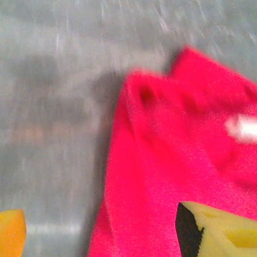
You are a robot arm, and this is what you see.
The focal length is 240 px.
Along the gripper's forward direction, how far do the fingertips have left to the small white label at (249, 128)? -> 10.8 cm.
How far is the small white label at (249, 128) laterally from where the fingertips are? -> 12.3 cm to the right.
